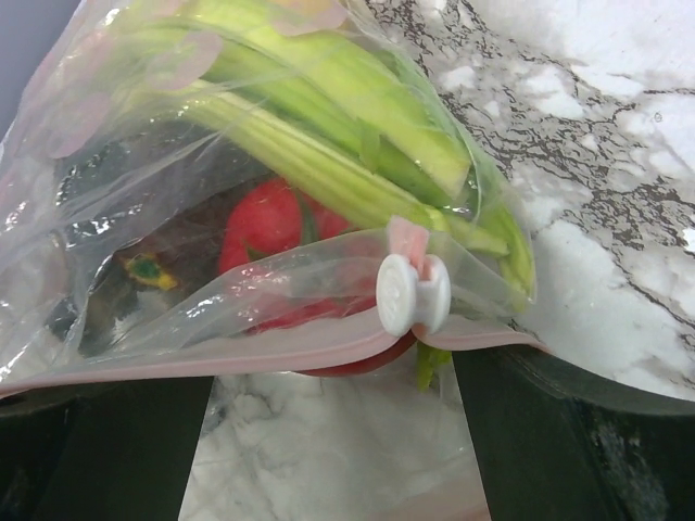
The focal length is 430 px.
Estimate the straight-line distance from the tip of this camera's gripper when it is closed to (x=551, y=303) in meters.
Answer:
0.084

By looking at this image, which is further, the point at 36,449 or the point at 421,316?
the point at 421,316

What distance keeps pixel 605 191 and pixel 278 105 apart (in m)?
0.123

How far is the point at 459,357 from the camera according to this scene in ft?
0.452

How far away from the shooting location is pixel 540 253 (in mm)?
166

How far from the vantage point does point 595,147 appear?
16.2 centimetres

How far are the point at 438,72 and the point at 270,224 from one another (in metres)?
0.118

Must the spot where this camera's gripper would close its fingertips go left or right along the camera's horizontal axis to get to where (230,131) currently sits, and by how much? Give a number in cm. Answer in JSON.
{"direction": "left", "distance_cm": 3.2}

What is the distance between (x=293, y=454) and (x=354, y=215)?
5.40 inches

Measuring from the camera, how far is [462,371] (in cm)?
13.5

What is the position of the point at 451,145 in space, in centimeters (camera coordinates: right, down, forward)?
(2.9, -3.3, 12.1)

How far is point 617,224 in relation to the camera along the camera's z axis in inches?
6.10

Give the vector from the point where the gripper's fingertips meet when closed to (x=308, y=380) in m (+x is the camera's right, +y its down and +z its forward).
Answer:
(-0.014, 0.037, 0.058)

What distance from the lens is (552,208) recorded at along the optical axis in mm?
166

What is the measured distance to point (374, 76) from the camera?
0.416ft

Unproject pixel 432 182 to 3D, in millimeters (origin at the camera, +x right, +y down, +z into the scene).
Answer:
(23, -23, 121)

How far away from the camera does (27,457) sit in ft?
0.203

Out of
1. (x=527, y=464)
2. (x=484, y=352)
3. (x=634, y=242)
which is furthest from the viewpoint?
(x=634, y=242)

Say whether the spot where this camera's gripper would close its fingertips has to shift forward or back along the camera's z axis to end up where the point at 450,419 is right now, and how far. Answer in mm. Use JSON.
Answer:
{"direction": "forward", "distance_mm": 24}

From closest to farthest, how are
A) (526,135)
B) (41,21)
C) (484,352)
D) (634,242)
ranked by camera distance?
(484,352)
(634,242)
(526,135)
(41,21)

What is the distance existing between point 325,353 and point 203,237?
81mm

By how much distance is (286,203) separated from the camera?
0.443 feet

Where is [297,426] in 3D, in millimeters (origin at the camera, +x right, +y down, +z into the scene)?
(-26, 79, 206)

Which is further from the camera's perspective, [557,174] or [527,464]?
[557,174]

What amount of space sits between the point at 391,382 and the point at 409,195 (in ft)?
0.320

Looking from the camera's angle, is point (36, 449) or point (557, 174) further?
point (557, 174)
